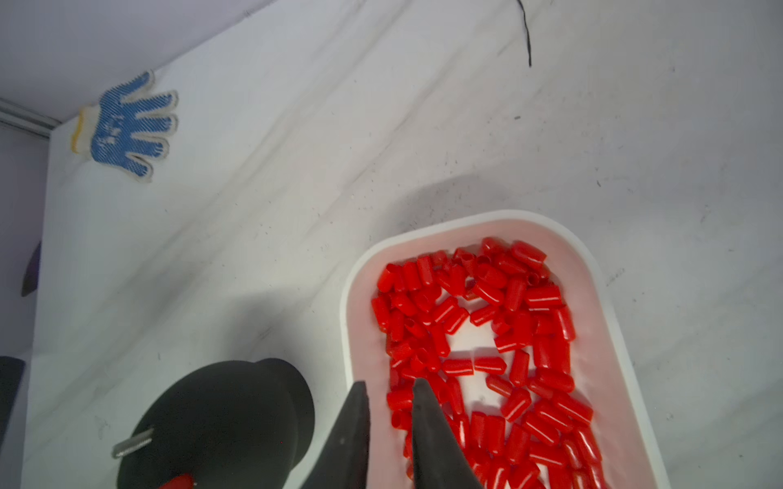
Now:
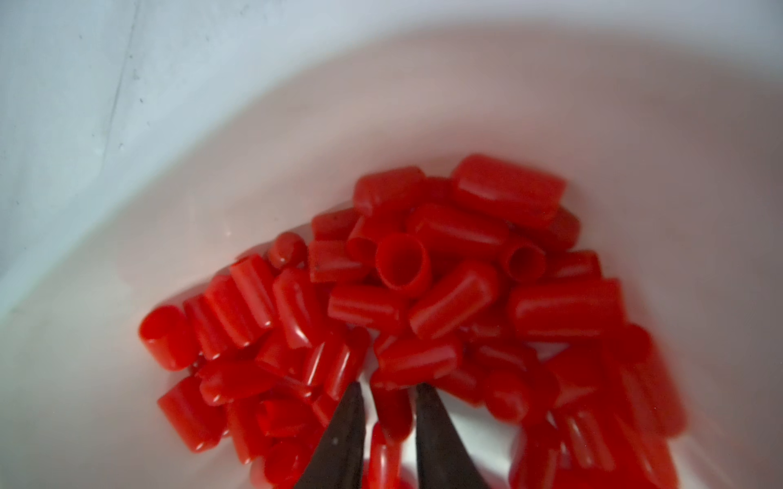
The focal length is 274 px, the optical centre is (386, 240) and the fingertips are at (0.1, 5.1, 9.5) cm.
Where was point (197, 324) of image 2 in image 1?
[397, 275]
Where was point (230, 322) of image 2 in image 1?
[411, 278]
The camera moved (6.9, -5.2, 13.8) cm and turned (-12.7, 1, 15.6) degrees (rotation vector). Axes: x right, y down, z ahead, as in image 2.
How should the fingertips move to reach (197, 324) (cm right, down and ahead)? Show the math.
Same point in image 1: (397, 275)
Lens distortion: small
Corrected for the turn = (397, 275) rotated by (12.7, -1, -15.6) degrees = (393, 211)
Disparity in x = 393 - 197 = 196 px
Pixels from centre = 393 - 386 = 7 px
Depth = (focal length × move right - pixels from centre × move ahead) / disparity = (274 × 6.9 - 7 × 13.8) / 196 = (1890.6 - 96.6) / 196 = 1794 / 196 = 9.2 cm
Right of the camera ≈ -6.3 cm
Down from the camera ≈ 2.6 cm
Offset = (right, down, depth) - fingertips = (-6.3, 2.6, 9.2) - (0.1, 5.1, 9.5) = (-6.4, -2.5, -0.3) cm
Between the fingers? no
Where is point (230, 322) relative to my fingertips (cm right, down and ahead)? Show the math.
Same point in image 1: (411, 278)
Lens distortion: small
Corrected for the turn = (411, 278) rotated by (12.7, -1, -15.6) degrees = (407, 210)
Disparity in x = 407 - 230 = 177 px
Pixels from centre = 407 - 386 = 21 px
Depth = (focal length × move right - pixels from centre × move ahead) / disparity = (274 × 6.9 - 21 × 13.8) / 177 = (1890.6 - 289.8) / 177 = 1600.8 / 177 = 9.0 cm
Right of the camera ≈ -5.1 cm
Down from the camera ≈ 2.5 cm
Offset = (right, down, depth) - fingertips = (-5.1, 2.5, 9.0) - (0.1, 5.1, 9.5) = (-5.2, -2.6, -0.5) cm
Between the fingers? no
